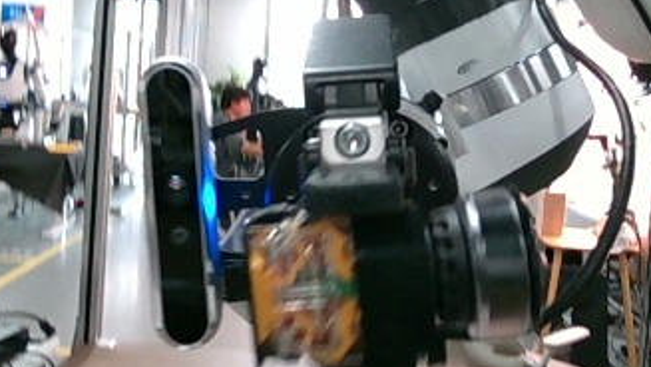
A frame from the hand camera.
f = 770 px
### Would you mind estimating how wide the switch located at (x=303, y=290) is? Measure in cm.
3.2

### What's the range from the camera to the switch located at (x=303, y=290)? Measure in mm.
234

